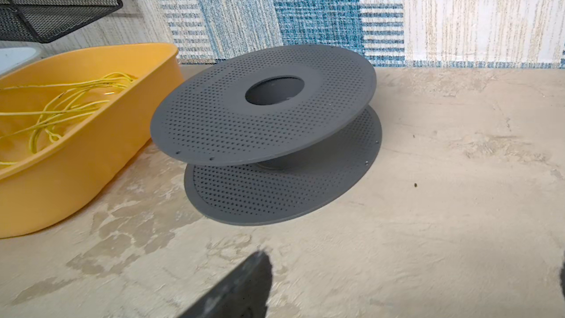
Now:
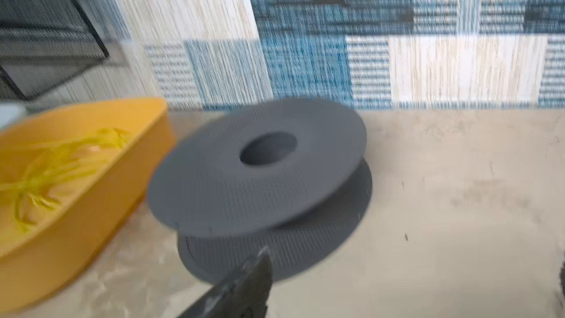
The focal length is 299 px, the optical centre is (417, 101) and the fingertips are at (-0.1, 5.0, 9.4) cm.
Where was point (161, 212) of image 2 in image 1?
[164, 142]
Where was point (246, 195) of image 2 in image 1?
[250, 130]
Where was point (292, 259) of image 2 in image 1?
[296, 200]
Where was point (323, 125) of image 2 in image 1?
[331, 69]
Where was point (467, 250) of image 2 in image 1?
[479, 199]
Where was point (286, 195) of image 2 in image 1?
[289, 129]
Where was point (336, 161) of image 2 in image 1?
[344, 102]
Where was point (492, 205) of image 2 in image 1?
[508, 158]
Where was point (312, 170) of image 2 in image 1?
[317, 108]
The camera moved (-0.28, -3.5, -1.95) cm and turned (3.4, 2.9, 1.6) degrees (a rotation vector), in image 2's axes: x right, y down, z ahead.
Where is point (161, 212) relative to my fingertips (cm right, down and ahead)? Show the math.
Same point in image 1: (164, 142)
Lens distortion: small, but non-square pixels can throw off triangulation
Depth ≈ 23.9 cm
Right of the camera ≈ -20.5 cm
Down from the camera ≈ 8.3 cm
From the fingertips = (right, down, depth) − fingertips = (-20.5, 8.3, 23.9) − (-0.1, 5.0, 9.4) = (-20.4, 3.3, 14.5) cm
Would closing now pinch that exact spot? no
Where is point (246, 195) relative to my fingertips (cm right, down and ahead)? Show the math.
Same point in image 1: (250, 130)
Lens distortion: small, but non-square pixels can throw off triangulation
Depth ≈ 25.6 cm
Right of the camera ≈ -14.7 cm
Down from the camera ≈ 7.5 cm
From the fingertips = (right, down, depth) − fingertips = (-14.7, 7.5, 25.6) − (-0.1, 5.0, 9.4) = (-14.6, 2.5, 16.2) cm
Would closing now pinch that exact spot? no
